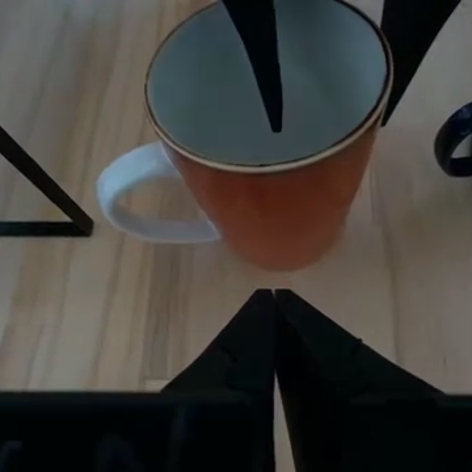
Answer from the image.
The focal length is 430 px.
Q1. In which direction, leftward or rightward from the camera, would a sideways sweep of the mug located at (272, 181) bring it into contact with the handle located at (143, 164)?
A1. leftward

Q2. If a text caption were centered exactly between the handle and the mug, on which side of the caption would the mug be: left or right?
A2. right

